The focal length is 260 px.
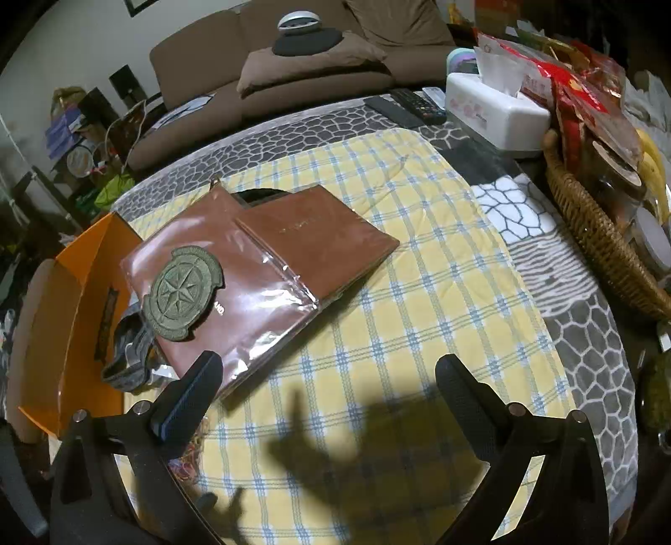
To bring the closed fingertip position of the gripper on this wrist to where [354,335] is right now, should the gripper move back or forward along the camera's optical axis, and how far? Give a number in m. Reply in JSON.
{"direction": "forward", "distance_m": 0.078}

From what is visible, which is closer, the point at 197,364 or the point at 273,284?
the point at 197,364

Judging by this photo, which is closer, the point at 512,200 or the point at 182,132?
the point at 512,200

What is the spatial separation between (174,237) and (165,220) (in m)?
0.197

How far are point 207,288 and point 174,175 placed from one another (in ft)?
1.457

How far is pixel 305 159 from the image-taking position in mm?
360

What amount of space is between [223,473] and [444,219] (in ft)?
1.058

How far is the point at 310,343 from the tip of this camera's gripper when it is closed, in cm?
8.5

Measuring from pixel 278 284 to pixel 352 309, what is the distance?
67 mm

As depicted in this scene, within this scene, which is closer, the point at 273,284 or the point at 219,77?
the point at 273,284

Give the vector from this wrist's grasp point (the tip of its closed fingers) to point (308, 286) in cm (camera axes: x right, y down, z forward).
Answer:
(-1.7, -3.1, 5.9)

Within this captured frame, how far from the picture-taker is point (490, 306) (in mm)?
192

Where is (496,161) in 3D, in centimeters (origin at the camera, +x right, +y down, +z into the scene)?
(23.1, -16.3, 27.5)

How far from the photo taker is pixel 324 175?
1.081ft

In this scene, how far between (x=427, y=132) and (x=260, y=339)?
0.388m

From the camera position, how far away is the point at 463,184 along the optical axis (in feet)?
0.888

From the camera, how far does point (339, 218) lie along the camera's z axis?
24.8 centimetres

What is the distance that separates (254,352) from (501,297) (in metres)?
0.211

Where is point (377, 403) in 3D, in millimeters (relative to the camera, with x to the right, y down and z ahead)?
(36, 93, 175)

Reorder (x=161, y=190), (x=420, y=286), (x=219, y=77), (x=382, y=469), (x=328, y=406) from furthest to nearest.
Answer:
(x=219, y=77) → (x=161, y=190) → (x=420, y=286) → (x=328, y=406) → (x=382, y=469)

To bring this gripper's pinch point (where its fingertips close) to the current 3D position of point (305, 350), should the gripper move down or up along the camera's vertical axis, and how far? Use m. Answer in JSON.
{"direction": "down", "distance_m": 0.023}

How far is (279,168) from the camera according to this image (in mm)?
360

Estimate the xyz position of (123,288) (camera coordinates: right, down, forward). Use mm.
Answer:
(-265, 12, 256)

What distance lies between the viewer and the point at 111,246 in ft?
0.789

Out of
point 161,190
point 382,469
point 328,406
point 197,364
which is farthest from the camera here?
point 161,190

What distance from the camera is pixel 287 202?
0.797ft

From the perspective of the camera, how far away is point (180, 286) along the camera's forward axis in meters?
0.193
